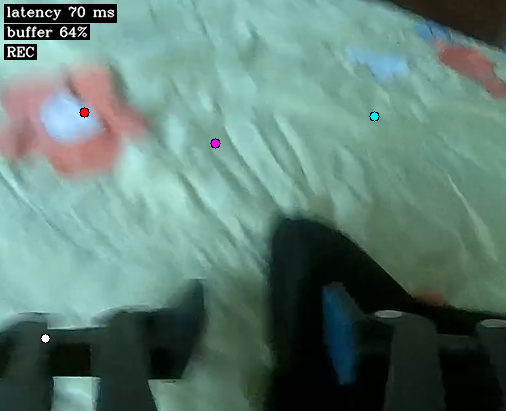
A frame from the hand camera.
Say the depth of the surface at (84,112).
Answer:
232 mm
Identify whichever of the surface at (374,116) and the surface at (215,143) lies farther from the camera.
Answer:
The surface at (374,116)
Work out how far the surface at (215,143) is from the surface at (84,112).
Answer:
69 mm
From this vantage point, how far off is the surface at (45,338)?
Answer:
90 mm
